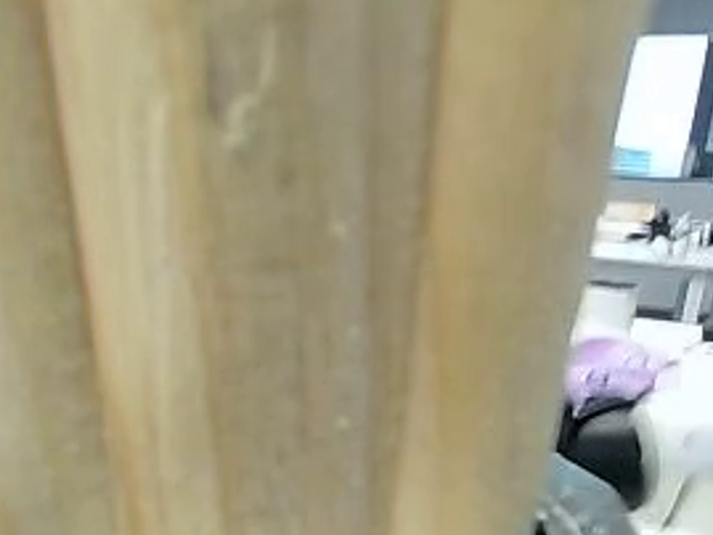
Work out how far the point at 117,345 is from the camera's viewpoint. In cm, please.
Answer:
5.4 cm
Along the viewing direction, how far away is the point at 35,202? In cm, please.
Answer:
5.2 cm
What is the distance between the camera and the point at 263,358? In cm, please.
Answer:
5.4 cm
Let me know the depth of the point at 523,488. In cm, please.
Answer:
6.1 cm
